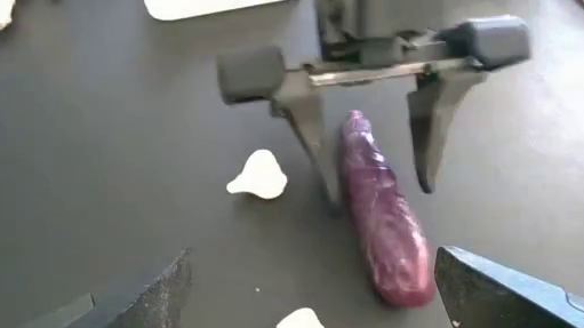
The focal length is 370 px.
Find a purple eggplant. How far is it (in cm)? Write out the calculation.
Position in the image: (385, 222)
Edges: (355, 219), (406, 202)
Apparent size = √((406 − 355)² + (219 − 202)²) = 54 px
Physical size ≈ 3.4 cm
Depth = focal length × physical size ÷ apparent size = 370 × 3.4 ÷ 54 = 23.3 cm
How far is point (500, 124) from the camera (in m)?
0.323
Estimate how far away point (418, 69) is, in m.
0.229
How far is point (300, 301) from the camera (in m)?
0.238
